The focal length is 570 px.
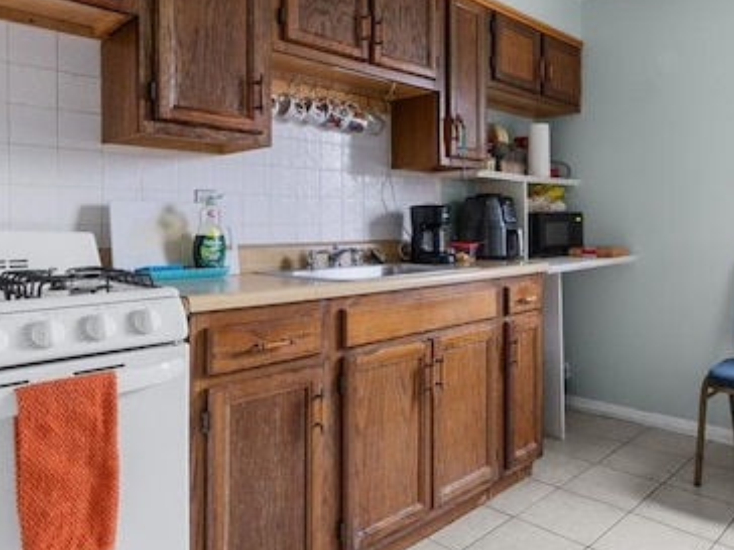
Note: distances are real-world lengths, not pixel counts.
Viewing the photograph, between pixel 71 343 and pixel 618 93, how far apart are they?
2.97 meters

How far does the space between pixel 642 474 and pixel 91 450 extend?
223 centimetres

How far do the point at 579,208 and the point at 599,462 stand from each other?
58.7 inches

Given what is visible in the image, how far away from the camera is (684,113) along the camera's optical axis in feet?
9.09

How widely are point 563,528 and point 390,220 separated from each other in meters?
1.50

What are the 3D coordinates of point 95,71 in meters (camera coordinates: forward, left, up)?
(1.93, 0.82, 0.64)

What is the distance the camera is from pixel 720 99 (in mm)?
2619

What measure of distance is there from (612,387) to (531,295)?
1.18 metres

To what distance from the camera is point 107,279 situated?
1.52 metres

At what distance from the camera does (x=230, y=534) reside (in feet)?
5.31

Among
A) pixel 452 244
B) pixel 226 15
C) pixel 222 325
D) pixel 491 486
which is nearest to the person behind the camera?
pixel 222 325

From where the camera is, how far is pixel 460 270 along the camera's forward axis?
2.13 meters

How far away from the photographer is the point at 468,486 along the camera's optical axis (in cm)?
221

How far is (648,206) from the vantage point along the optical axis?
2962mm

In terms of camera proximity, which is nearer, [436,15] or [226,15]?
[226,15]

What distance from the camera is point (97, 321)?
1.27 m

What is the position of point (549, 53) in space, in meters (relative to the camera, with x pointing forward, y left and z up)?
(3.01, -1.03, 1.25)

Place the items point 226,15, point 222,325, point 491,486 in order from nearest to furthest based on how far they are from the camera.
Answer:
point 222,325
point 226,15
point 491,486

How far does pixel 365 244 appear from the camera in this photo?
8.59ft

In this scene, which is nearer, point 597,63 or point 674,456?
point 674,456

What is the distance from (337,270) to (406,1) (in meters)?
1.15

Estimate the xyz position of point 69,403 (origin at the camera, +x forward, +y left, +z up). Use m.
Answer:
(1.21, 0.54, -0.24)
